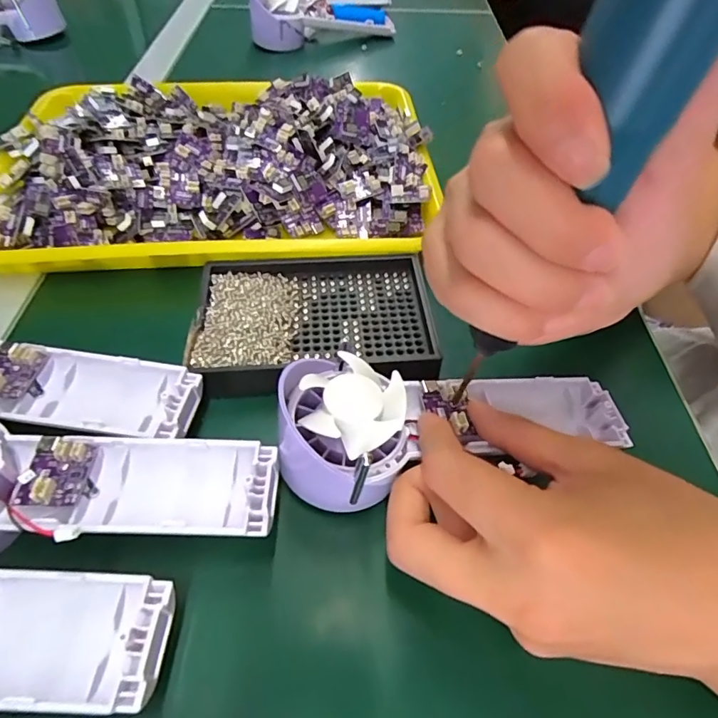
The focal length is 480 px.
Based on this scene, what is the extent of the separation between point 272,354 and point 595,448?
0.548ft

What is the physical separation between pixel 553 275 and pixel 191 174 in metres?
0.30

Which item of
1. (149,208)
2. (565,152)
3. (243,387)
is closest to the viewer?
(565,152)

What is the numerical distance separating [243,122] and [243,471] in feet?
1.11

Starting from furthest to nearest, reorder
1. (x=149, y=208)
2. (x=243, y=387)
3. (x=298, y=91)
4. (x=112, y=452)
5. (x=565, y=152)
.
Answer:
(x=298, y=91), (x=149, y=208), (x=243, y=387), (x=112, y=452), (x=565, y=152)

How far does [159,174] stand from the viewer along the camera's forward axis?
1.147 feet

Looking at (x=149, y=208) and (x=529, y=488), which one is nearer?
(x=529, y=488)

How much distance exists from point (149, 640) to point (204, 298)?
18.6 centimetres

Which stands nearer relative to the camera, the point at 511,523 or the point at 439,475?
the point at 511,523

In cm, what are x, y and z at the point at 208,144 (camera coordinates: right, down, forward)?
(-11.3, -16.1, 36.0)

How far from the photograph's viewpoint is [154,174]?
0.35 meters

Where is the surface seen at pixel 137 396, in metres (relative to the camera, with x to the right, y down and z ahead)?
(-0.114, 0.019, 0.247)

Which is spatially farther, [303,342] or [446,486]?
[303,342]

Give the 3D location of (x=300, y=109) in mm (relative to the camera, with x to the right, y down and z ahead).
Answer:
(-47, -199, 384)

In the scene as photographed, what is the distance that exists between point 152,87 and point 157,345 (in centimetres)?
26.1

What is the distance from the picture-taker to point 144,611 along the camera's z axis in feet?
0.58

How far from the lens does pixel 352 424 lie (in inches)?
8.00

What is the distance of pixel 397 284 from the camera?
31.0 centimetres

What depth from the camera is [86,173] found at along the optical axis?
33.0 centimetres

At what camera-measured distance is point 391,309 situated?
297 mm

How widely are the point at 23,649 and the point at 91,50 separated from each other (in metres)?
1.99

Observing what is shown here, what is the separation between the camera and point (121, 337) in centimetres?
32.6

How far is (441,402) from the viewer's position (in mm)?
240
